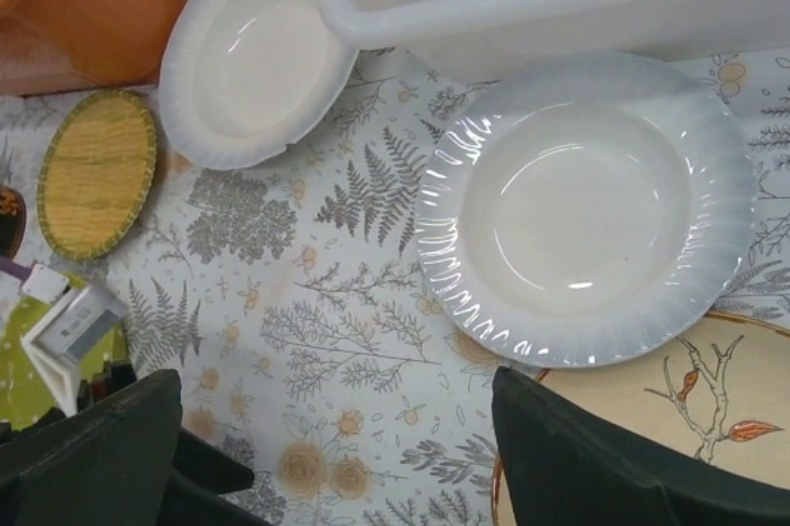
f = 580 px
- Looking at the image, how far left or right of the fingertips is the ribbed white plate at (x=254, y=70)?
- 7.6 cm left
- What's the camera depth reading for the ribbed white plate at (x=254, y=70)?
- ~50.2 cm
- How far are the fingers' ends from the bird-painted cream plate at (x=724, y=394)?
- ~25.0 cm
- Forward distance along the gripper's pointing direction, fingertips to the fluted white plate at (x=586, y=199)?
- ~19.2 cm
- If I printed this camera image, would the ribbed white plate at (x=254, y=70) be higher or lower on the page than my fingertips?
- higher
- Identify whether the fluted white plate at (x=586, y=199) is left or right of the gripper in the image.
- right
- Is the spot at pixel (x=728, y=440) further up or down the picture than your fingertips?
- down
